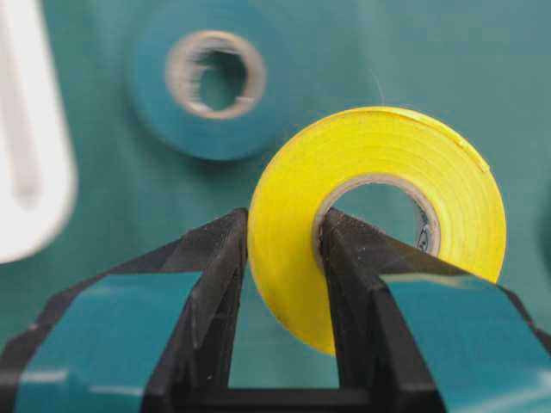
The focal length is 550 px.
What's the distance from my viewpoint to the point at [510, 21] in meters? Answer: about 0.246 m
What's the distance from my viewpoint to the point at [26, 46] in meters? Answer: about 0.207 m
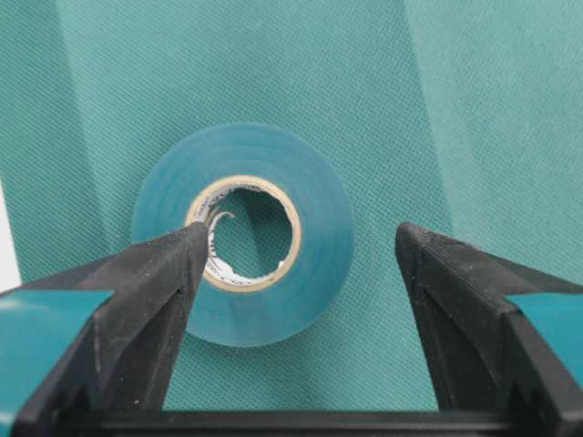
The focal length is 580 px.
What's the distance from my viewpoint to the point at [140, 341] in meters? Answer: about 0.132 m
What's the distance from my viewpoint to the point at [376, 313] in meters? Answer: about 0.195 m
